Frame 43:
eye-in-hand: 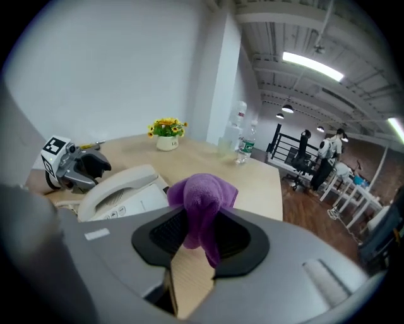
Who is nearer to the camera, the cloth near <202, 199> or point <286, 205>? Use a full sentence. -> Between the cloth near <202, 199> and point <286, 205>, the lens is nearest to the cloth near <202, 199>.
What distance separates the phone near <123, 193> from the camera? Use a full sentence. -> The distance from the camera to the phone near <123, 193> is 155 millimetres.
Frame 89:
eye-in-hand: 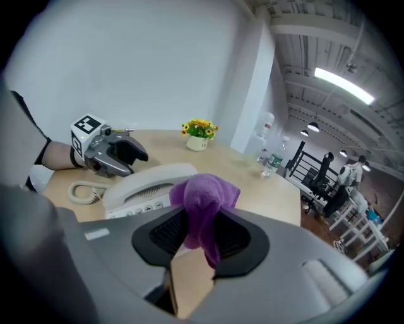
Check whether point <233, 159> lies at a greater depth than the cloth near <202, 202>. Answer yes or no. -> yes
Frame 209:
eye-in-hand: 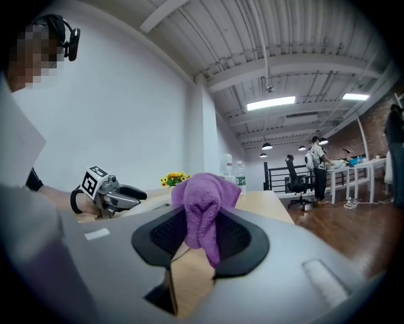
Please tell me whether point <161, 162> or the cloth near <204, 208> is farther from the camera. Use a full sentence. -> Between point <161, 162> and the cloth near <204, 208>, the more distant from the lens is point <161, 162>.
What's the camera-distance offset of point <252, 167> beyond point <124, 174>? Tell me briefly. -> Relative to point <124, 174>, point <252, 167> is further back by 4387 millimetres.
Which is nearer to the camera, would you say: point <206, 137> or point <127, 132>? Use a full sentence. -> Point <206, 137> and point <127, 132> differ in depth, and the closer of them is point <127, 132>.
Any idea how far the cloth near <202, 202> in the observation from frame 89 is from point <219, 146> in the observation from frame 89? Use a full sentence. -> The distance from the cloth near <202, 202> in the observation from frame 89 to point <219, 146> in the observation from frame 89 is 632 millimetres.
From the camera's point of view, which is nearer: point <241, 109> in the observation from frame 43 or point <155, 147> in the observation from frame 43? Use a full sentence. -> Comparing point <241, 109> in the observation from frame 43 and point <155, 147> in the observation from frame 43, the smaller distance from the camera belongs to point <155, 147> in the observation from frame 43.
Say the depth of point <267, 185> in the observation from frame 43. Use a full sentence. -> The scene depth at point <267, 185> in the observation from frame 43 is 344 millimetres.
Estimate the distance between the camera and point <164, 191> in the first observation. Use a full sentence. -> The scene depth at point <164, 191> in the first observation is 167 millimetres.
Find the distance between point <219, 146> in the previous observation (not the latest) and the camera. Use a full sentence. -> Point <219, 146> in the previous observation (not the latest) sits 692 millimetres from the camera.
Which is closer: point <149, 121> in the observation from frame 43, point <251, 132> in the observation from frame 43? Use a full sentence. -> When point <149, 121> in the observation from frame 43 and point <251, 132> in the observation from frame 43 are compared by distance to the camera, the closer is point <251, 132> in the observation from frame 43.
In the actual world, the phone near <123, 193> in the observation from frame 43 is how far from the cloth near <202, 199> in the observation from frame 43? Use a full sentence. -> Measured point to point, the phone near <123, 193> in the observation from frame 43 and the cloth near <202, 199> in the observation from frame 43 are 176 millimetres apart.
